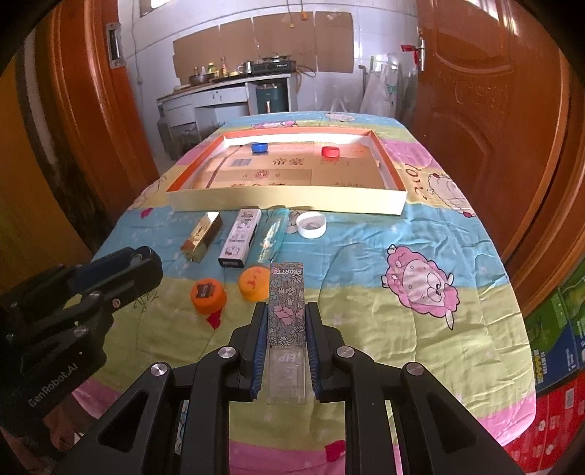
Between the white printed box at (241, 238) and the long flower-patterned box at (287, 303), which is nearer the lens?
long flower-patterned box
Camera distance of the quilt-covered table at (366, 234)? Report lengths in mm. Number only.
221
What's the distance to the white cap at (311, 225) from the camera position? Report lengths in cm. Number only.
23
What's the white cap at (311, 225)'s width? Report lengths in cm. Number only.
3
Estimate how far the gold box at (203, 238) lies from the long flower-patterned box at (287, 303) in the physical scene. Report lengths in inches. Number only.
6
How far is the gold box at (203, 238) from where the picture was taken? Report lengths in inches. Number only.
9
